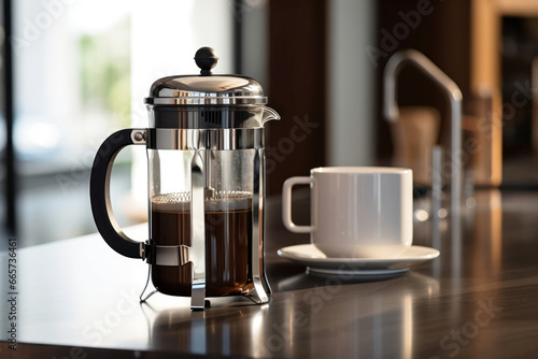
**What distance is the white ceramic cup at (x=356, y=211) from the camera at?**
117.6 cm

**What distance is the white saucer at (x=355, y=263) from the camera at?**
116.2 cm

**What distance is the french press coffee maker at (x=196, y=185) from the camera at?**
102.1 cm

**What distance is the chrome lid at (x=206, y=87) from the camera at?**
101.6 cm

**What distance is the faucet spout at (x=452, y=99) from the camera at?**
177.6 cm

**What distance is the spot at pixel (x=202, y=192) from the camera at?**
102.2 cm

